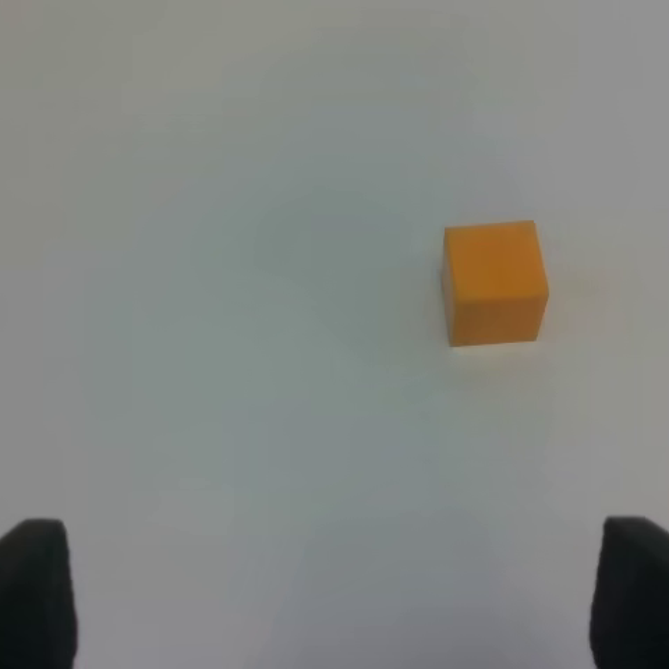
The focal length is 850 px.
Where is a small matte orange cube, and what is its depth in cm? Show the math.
Position in the image: (495, 275)
Opposite edges: (490, 225), (500, 342)
Span in pixels = sqrt((500 - 490)^2 + (342 - 225)^2) = 117 px
Physical span ≈ 5.3 cm
Depth = focal length * physical span / span in pixels = 850 * 5.3 / 117 = 38.5 cm
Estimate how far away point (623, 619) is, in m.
0.103
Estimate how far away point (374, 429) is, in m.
0.378
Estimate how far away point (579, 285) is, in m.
0.407
